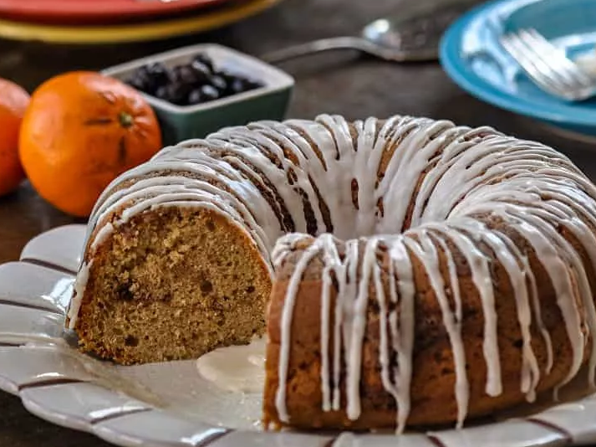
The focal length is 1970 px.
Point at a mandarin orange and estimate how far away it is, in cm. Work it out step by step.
Position in the image: (84, 138)
Endpoints: (33, 185), (134, 89)
Size in the image = sqrt((134 - 33)^2 + (185 - 89)^2) = 139 px
True size: about 7.1 cm
Depth = focal length * true size / size in the image = 1970 * 7.1 / 139 = 100.6 cm
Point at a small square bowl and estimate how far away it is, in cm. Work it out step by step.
Position in the image: (221, 107)
Endpoints: (102, 72), (289, 94)
Size in the image = sqrt((289 - 102)^2 + (94 - 72)^2) = 188 px
True size: about 10.3 cm
Depth = focal length * true size / size in the image = 1970 * 10.3 / 188 = 107.9 cm
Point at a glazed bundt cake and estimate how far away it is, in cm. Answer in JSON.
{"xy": [364, 266], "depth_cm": 79.2}
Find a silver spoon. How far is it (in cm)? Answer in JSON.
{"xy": [399, 32], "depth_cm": 130.7}
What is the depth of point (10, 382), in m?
0.806
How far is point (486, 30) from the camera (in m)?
1.244
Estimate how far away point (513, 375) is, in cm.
79.9
